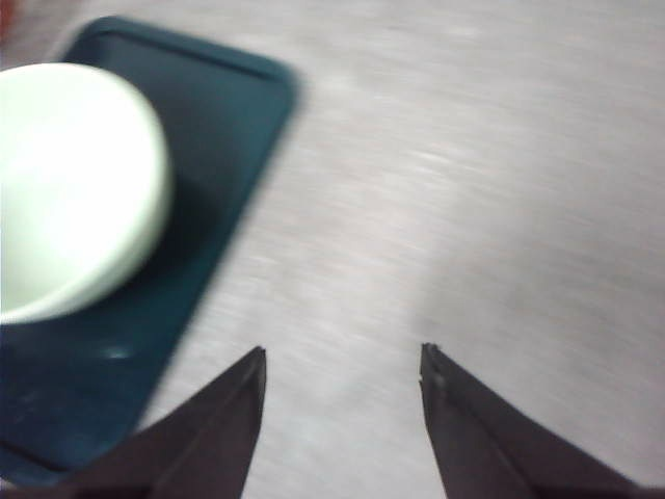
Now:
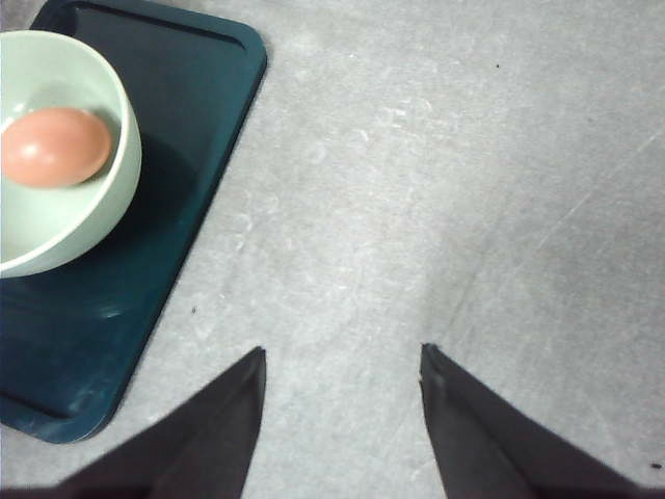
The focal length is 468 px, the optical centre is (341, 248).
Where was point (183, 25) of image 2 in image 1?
[217, 61]
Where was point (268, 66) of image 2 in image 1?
[302, 107]
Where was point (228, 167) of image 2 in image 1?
[254, 209]
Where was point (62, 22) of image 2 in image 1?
[96, 52]
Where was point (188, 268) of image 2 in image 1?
[204, 312]
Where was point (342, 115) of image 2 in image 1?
[374, 159]
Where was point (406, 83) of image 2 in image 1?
[443, 128]
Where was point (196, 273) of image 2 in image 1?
[213, 318]
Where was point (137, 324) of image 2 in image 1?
[147, 371]
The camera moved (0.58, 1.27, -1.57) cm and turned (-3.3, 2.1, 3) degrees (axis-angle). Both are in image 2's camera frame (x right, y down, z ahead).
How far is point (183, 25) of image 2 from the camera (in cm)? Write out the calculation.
Match in image 1: (217, 61)
Lens distortion: small
Without the rotation = (217, 61) rotated by (3.3, -2.1, -3) degrees = (184, 34)
Disparity in y = 34 - 25 = 9 px, too small to triangulate
Depth by eye ~ 31.0 cm
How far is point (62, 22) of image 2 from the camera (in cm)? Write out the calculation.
Match in image 1: (96, 52)
Lens distortion: small
Without the rotation = (96, 52) rotated by (3.3, -2.1, -3) degrees = (56, 29)
Disparity in y = 29 - 22 = 7 px, too small to triangulate
Depth by eye ~ 31.9 cm
